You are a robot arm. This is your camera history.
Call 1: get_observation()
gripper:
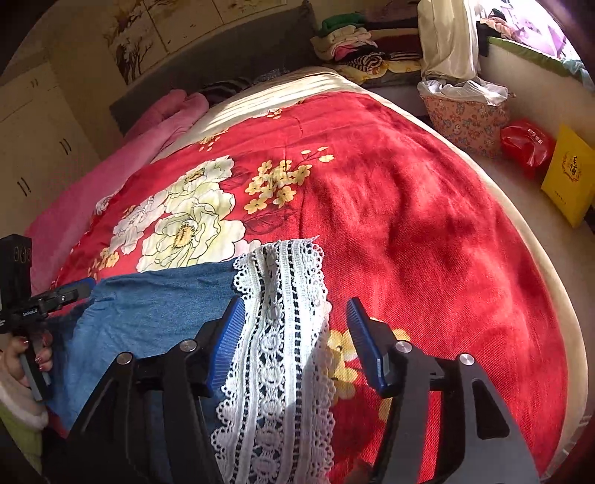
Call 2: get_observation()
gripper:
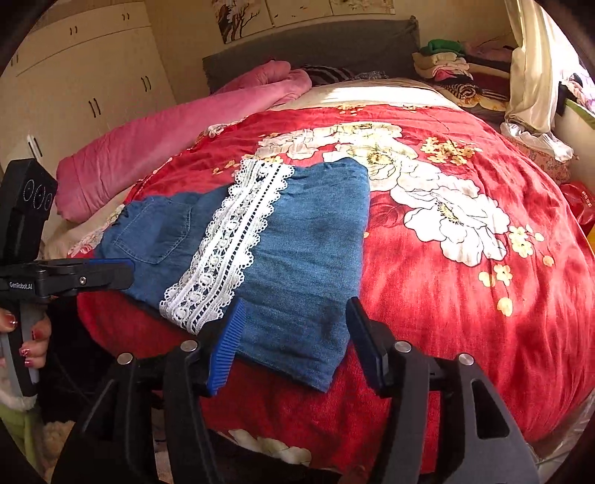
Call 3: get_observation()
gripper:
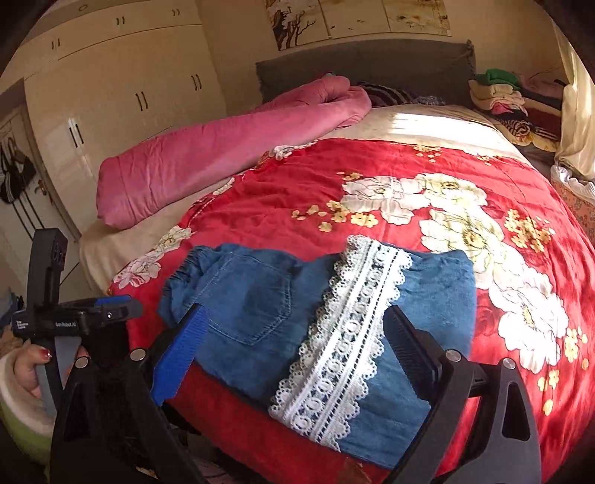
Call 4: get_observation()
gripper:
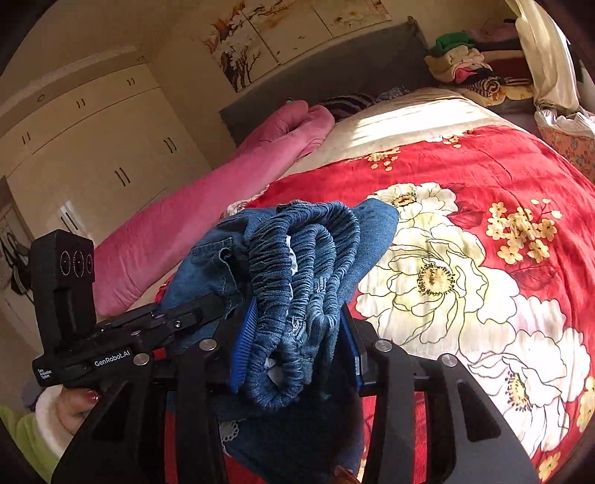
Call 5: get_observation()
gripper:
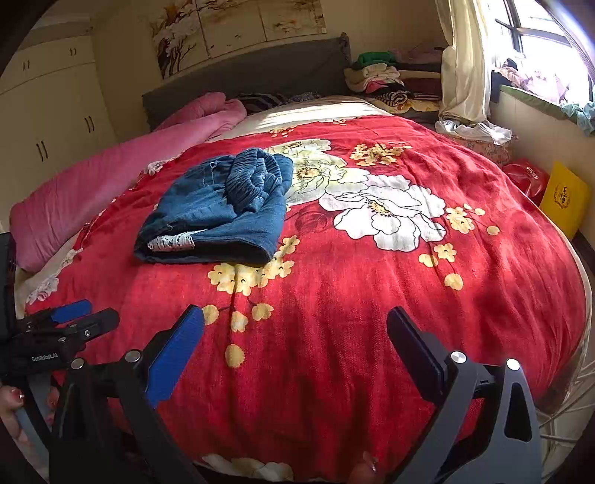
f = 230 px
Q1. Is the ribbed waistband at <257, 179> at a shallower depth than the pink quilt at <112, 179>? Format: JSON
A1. {"estimate": true}

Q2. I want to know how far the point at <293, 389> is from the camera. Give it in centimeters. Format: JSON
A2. {"estimate_cm": 12.5}

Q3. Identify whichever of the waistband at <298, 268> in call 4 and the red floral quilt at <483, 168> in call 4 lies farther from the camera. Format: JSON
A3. {"estimate": "red floral quilt"}

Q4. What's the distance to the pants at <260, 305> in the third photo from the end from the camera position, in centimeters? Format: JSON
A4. {"estimate_cm": 24.3}

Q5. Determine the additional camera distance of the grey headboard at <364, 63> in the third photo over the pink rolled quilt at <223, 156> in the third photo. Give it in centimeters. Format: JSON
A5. {"estimate_cm": 79.4}

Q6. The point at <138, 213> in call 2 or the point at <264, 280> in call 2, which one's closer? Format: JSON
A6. {"estimate": "point at <264, 280> in call 2"}

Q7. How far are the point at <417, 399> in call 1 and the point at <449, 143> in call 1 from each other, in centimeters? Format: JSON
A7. {"estimate_cm": 28.8}

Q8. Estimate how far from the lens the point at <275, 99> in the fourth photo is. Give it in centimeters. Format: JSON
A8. {"estimate_cm": 183.7}

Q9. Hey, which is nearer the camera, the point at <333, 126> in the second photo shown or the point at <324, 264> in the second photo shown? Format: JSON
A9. {"estimate": "point at <324, 264> in the second photo shown"}

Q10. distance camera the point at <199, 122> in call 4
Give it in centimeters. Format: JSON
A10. {"estimate_cm": 244.1}

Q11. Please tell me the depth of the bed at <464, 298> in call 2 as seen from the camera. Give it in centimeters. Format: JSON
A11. {"estimate_cm": 13.7}

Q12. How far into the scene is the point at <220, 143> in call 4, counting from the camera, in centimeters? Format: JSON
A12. {"estimate_cm": 257.0}

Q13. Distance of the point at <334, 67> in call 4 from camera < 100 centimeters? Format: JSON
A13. {"estimate": false}

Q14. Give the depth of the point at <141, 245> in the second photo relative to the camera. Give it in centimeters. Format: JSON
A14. {"estimate_cm": 24.3}

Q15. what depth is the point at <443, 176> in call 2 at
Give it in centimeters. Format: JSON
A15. {"estimate_cm": 24.5}

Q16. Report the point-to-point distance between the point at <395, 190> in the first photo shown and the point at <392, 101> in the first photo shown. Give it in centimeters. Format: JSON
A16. {"estimate_cm": 135.0}

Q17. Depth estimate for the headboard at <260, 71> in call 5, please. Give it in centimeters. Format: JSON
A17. {"estimate_cm": 161.5}

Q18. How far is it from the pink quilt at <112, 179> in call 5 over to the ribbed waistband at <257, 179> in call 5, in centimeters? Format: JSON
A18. {"estimate_cm": 67.0}

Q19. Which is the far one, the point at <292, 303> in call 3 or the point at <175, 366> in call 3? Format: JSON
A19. {"estimate": "point at <292, 303> in call 3"}

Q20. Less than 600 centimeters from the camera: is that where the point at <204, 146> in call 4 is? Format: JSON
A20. {"estimate": true}

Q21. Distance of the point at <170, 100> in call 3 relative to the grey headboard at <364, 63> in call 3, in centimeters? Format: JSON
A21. {"estimate_cm": 204.3}

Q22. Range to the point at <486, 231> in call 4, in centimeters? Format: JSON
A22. {"estimate_cm": 19.6}

